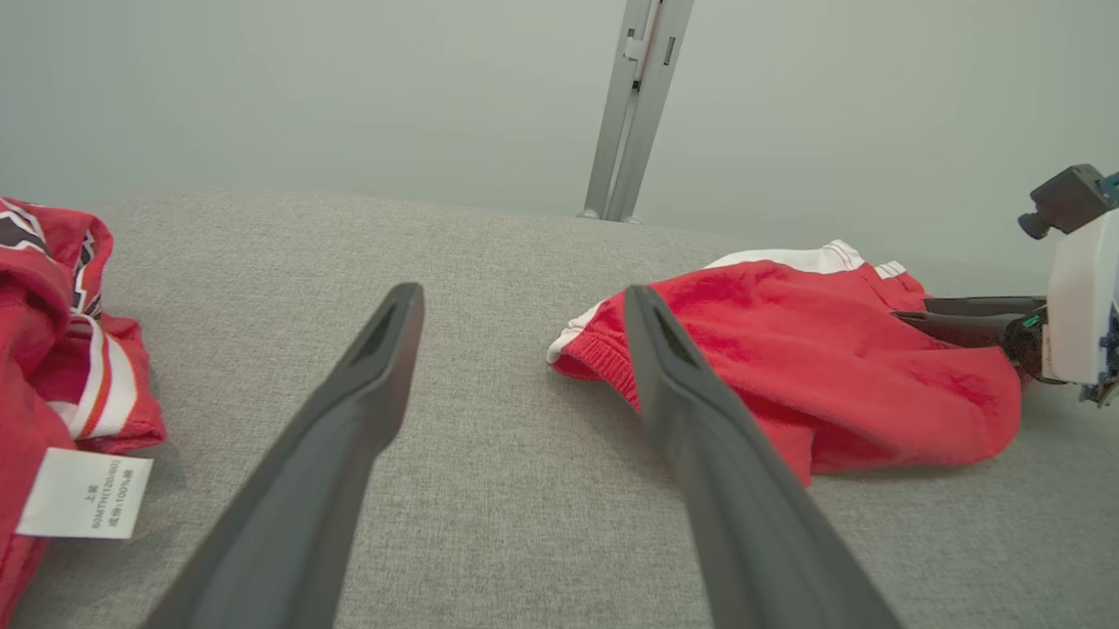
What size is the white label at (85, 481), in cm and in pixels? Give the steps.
Real size ~ 2.6 cm
Edge pixels: (78, 536), (89, 452)
Apparent size = sqrt((89 - 78)**2 + (536 - 452)**2) = 85 px
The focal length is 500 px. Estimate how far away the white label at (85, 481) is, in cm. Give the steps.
Distance = focal length * real size / apparent size = 500 * 2.6 / 85 = 15.3 cm
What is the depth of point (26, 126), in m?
0.708
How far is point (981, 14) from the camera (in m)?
0.618
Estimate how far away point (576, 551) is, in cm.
19.9
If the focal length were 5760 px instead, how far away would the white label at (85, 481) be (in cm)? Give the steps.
Distance = focal length * real size / apparent size = 5760 * 2.6 / 85 = 176.2 cm
